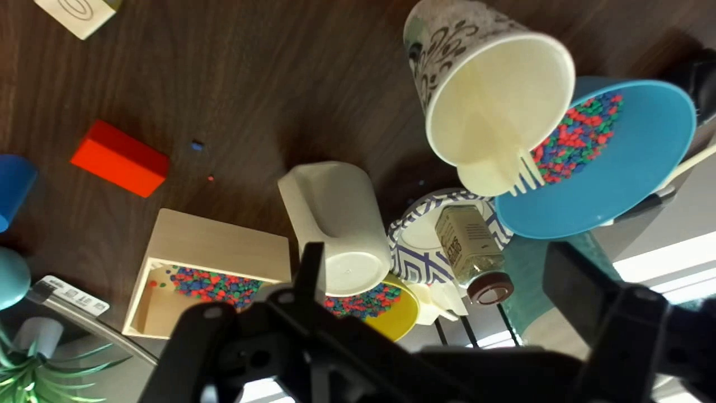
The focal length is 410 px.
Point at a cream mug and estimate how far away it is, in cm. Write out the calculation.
Position in the image: (341, 218)
Opposite edges: (318, 163), (358, 294)
Size in the image = sqrt((358 - 318)**2 + (294 - 163)**2) = 137 px
Real size ~ 12.7 cm
Depth = focal length * real size / size in the image = 410 * 12.7 / 137 = 38.0 cm
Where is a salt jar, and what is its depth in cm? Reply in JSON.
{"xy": [470, 240], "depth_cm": 42.6}
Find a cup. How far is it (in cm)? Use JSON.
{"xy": [441, 53], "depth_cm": 24.2}
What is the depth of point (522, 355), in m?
0.095
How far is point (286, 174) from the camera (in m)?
0.366
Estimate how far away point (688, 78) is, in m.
0.378
